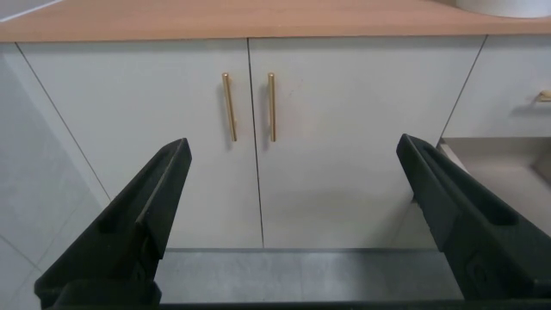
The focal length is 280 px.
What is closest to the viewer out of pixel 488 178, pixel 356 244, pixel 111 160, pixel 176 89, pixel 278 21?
pixel 278 21

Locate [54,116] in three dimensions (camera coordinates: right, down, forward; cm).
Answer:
(-41.7, -7.8, 52.5)

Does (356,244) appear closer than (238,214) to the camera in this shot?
No

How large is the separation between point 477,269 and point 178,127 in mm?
537

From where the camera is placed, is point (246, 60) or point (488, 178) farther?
point (488, 178)

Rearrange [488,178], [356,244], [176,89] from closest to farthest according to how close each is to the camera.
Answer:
[176,89] → [488,178] → [356,244]

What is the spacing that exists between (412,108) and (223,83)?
360mm

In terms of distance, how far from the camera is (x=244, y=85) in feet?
1.613

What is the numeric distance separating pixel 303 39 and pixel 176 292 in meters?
0.792

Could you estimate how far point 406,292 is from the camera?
0.837 meters

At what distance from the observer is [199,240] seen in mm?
799

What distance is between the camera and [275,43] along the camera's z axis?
0.444 m

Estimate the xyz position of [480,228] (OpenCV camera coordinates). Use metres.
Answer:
(0.055, 0.019, 0.074)

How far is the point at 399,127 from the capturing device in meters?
0.565

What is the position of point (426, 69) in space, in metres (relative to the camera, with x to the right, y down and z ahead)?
(0.264, -0.154, 0.482)

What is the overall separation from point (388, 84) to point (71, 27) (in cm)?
52.8

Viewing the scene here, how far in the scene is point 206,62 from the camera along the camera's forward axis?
0.461m

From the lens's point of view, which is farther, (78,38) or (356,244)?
(356,244)

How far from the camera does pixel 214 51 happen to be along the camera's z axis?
0.450 m

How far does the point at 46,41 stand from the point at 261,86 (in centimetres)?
34.7

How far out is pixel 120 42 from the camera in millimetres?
437

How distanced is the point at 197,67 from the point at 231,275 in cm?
66.3

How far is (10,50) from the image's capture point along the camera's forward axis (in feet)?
1.469
